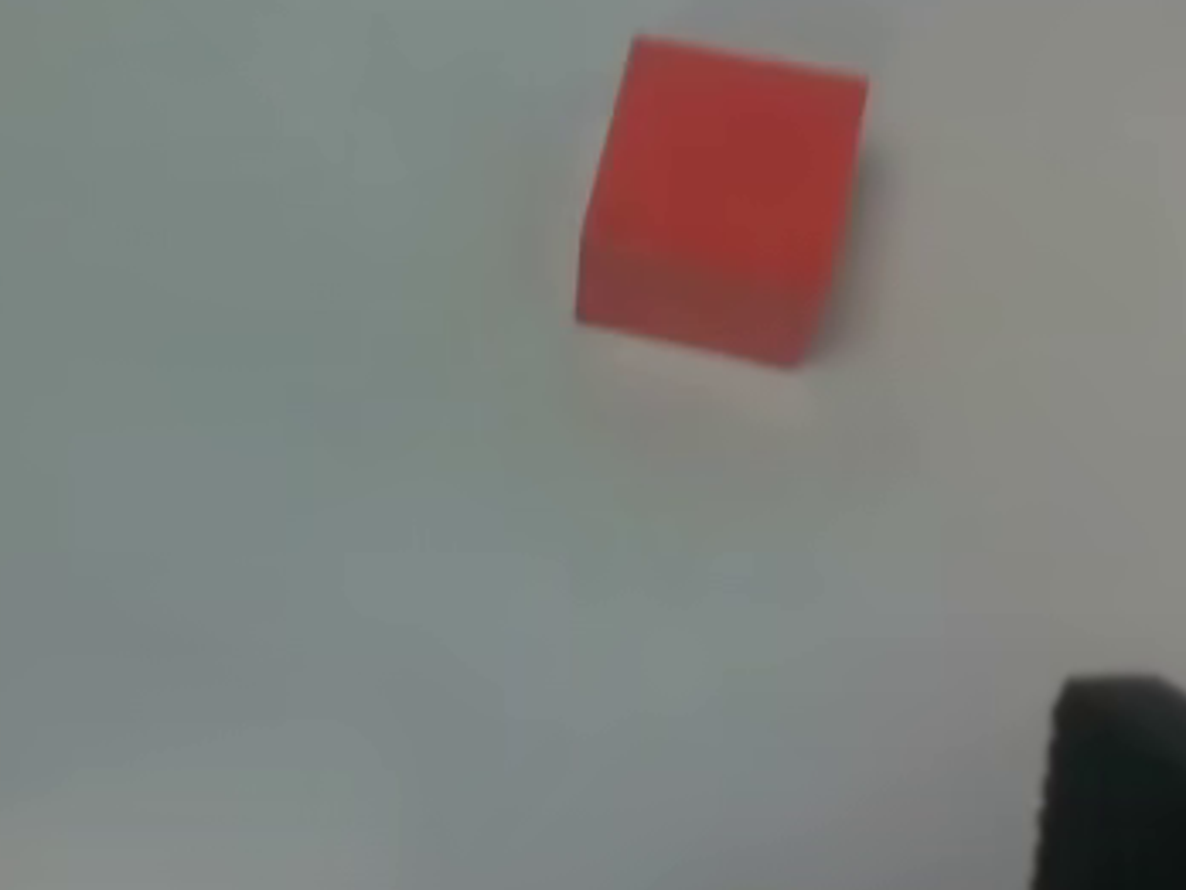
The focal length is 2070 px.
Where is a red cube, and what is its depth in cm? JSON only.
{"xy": [713, 230], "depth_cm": 32.0}
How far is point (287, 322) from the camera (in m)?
0.35
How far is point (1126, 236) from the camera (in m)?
0.35
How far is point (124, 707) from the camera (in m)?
0.33
